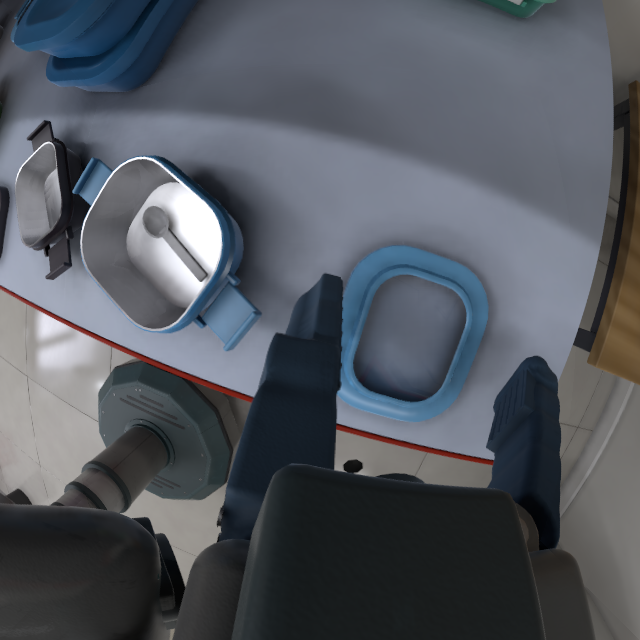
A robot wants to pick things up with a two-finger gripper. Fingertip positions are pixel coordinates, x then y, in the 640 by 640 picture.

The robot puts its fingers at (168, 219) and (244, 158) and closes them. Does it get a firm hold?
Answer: Yes

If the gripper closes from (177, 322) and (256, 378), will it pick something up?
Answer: No

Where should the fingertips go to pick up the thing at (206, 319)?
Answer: [[175, 335], [250, 204]]

